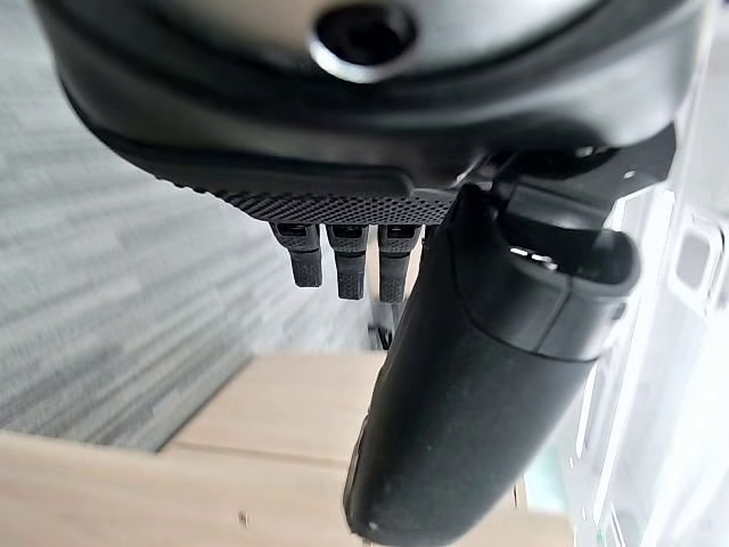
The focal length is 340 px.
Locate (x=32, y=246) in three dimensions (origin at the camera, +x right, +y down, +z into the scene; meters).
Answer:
(-0.639, -0.074, 0.627)

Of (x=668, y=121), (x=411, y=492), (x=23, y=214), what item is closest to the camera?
(x=668, y=121)

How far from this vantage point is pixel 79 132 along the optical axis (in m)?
0.70

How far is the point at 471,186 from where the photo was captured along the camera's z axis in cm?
6.0

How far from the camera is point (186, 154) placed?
0.05 m

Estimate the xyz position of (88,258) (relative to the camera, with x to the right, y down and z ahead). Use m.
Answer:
(-0.609, -0.060, 0.717)

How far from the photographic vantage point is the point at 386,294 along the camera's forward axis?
0.18 m

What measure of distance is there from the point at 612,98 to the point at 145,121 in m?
0.06

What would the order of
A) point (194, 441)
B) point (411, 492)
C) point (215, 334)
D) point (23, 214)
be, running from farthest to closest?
point (215, 334) > point (194, 441) > point (23, 214) > point (411, 492)

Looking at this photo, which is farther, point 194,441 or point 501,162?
point 194,441

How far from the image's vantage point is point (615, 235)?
6.1 centimetres

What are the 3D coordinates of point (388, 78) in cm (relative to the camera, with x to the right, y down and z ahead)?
(0.1, -2.6, 4.3)

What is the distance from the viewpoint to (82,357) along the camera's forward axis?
70.3 cm

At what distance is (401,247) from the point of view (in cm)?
14.9

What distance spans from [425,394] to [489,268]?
25mm

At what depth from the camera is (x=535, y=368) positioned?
5.3 cm

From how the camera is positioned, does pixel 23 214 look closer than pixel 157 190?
Yes

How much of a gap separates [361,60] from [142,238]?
98.0 centimetres

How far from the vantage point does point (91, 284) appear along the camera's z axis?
2.374 ft

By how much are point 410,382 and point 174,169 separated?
5.4 cm

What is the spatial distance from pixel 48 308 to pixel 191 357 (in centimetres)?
36.7

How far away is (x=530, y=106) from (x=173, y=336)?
1046 millimetres

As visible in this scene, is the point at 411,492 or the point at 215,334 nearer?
the point at 411,492
